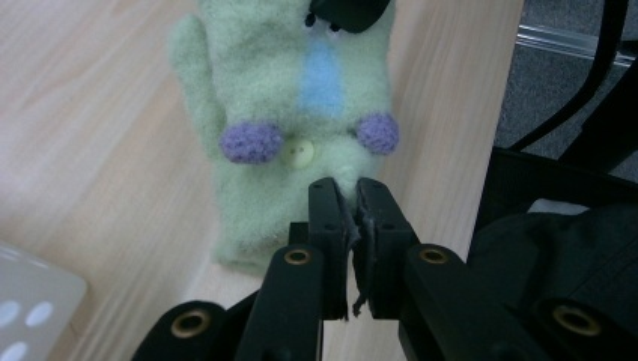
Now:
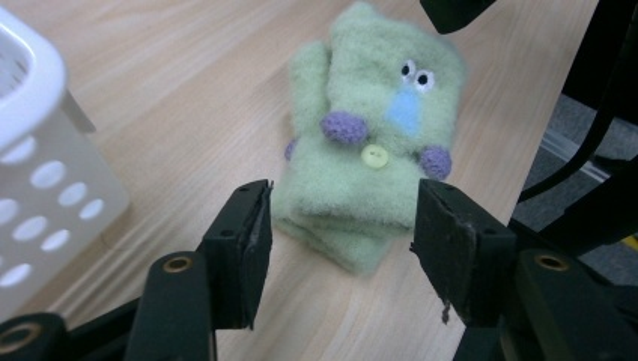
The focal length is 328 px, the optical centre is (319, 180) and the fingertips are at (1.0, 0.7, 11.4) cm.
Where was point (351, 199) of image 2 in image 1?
[290, 219]
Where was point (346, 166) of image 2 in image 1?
[270, 180]
